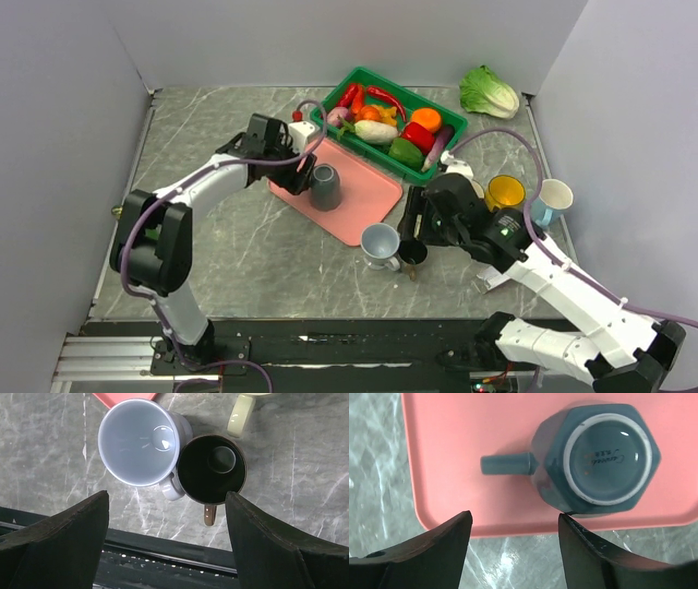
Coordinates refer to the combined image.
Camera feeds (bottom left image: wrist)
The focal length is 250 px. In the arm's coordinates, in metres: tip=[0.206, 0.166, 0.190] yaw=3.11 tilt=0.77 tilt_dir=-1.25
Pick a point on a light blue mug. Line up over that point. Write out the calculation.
Light blue mug: pixel (139, 442)
Spot straight below the gripper: (218, 459)
Gap right in the image: about -0.086 m
Gap up in the image: about 0.022 m
Image right, in the arm's axes = (cos(yaw), sin(yaw)) = (cos(3.11), sin(3.11)) = (-1.000, 0.032)
Image up, in the arm's axes = (-sin(yaw), cos(yaw)) = (-0.032, -1.000)
Move = gap right * image right + gap up * image up = -0.086 * (-1.000, 0.032) + 0.022 * (-0.032, -1.000) = (0.085, -0.025) m
Goal = tip + move = (0.206, 0.166) + (0.085, -0.025) = (0.291, 0.141) m
Distance to move = sqrt(0.085^2 + (-0.025)^2) = 0.089 m
Lined up already (within 0.02 m)? 0.089 >= 0.02, so no
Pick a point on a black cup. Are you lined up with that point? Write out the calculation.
Black cup: pixel (210, 470)
Spot straight below the gripper: (218, 459)
Gap right in the image: about -0.009 m
Gap up in the image: about -0.012 m
Image right, in the arm's axes = (cos(yaw), sin(yaw)) = (cos(3.11), sin(3.11)) = (-1.000, 0.032)
Image up, in the arm's axes = (-sin(yaw), cos(yaw)) = (-0.032, -1.000)
Move = gap right * image right + gap up * image up = -0.009 * (-1.000, 0.032) + (-0.012) * (-0.032, -1.000) = (0.009, 0.012) m
Goal = tip + move = (0.206, 0.166) + (0.009, 0.012) = (0.215, 0.178) m
Distance to move = sqrt(0.009^2 + 0.012^2) = 0.015 m
Lined up (within 0.02 m)? 0.015 < 0.02, so yes
